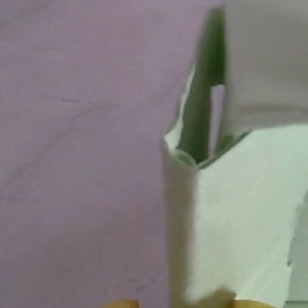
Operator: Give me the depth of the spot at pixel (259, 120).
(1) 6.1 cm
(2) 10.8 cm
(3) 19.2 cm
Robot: 1
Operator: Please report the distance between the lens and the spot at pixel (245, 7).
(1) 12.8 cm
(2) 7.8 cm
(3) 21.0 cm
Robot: 2
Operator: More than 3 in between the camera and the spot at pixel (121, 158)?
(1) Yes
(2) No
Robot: 1
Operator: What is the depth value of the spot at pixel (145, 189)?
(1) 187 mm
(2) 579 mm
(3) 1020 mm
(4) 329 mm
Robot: 1
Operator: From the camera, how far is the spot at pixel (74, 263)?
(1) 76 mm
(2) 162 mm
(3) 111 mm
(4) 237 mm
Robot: 2
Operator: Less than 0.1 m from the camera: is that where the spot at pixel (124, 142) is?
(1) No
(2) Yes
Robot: 1
